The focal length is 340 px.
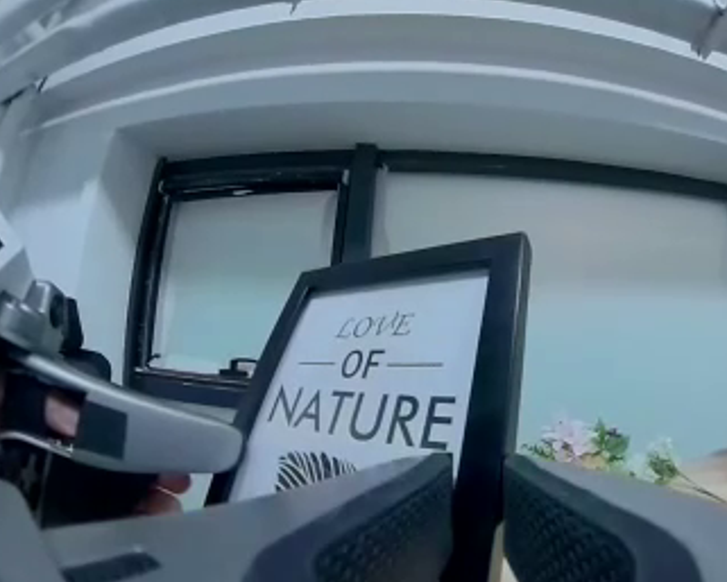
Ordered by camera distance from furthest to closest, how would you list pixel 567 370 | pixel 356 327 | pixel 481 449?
pixel 567 370 → pixel 356 327 → pixel 481 449

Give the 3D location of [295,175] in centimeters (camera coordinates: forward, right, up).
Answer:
(127.9, -26.3, 42.2)

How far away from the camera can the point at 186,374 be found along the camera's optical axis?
129.9 centimetres

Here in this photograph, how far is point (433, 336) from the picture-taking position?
136 mm

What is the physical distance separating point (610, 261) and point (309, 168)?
119.1cm

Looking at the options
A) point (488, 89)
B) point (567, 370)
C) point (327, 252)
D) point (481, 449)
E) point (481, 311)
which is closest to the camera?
point (481, 449)

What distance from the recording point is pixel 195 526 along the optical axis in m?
0.068

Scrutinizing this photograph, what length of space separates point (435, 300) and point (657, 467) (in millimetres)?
790

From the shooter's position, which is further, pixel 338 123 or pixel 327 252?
pixel 327 252

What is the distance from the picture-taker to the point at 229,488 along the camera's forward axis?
16.1cm

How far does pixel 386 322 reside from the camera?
0.153m

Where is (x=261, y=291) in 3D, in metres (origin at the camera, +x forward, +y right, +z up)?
(1.304, -0.376, 0.000)

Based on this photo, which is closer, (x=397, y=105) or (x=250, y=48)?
(x=397, y=105)

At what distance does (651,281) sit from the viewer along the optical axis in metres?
0.984

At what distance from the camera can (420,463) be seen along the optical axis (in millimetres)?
97

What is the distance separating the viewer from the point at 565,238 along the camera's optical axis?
43.04 inches

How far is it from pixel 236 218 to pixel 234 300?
31.3 cm

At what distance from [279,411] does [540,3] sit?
1.086 meters

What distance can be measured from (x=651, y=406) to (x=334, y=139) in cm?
153.8

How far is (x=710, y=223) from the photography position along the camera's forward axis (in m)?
0.940

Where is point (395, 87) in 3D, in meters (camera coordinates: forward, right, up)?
(0.944, 0.065, 0.609)

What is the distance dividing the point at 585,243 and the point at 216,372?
1.475 metres

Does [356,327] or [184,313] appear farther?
[184,313]
